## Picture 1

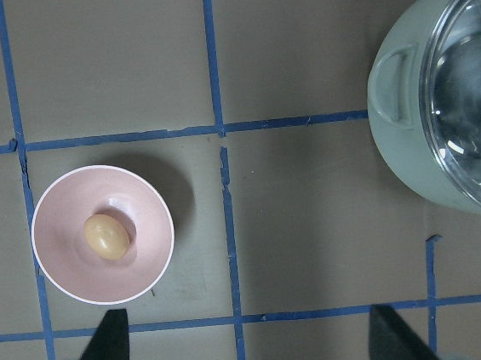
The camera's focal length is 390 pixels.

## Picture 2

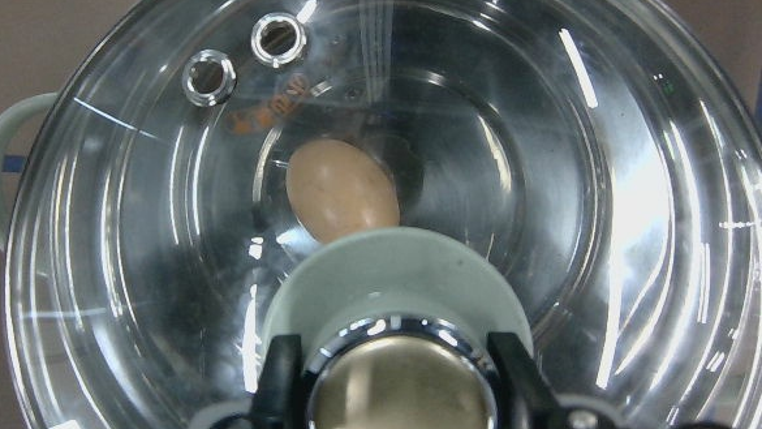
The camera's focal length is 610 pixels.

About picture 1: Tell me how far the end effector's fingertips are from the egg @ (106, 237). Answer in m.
It's 0.315 m.
